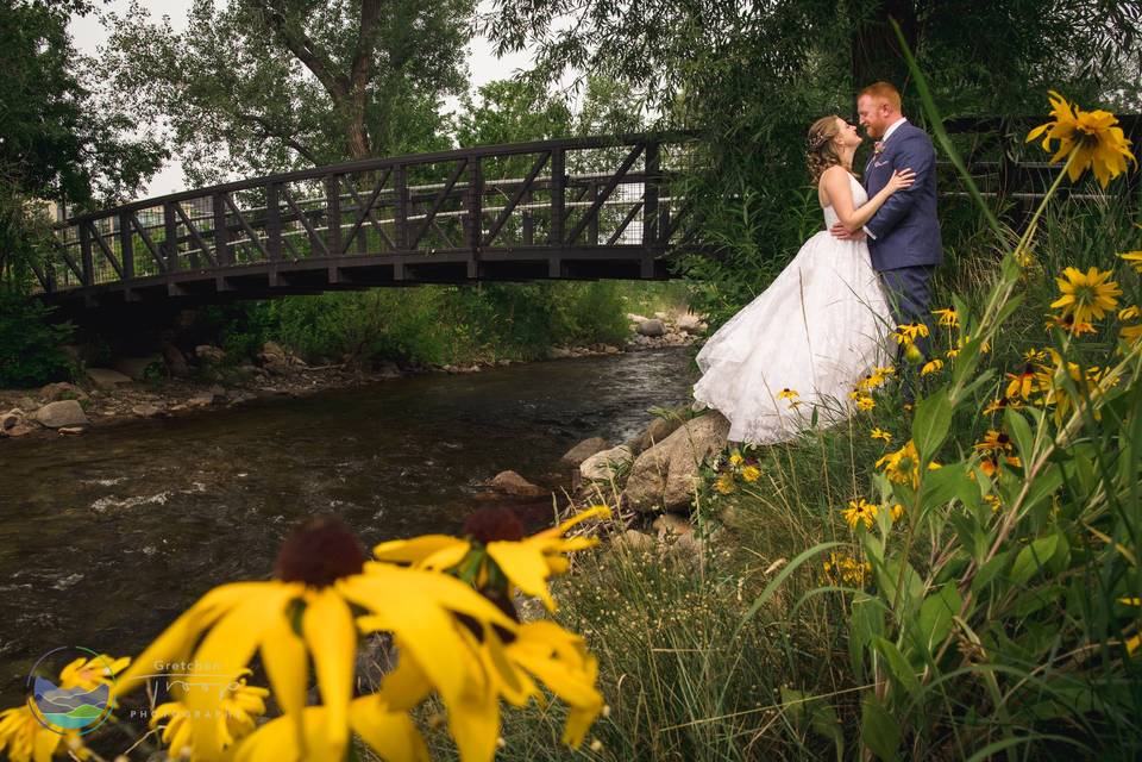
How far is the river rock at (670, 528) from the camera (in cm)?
472.1
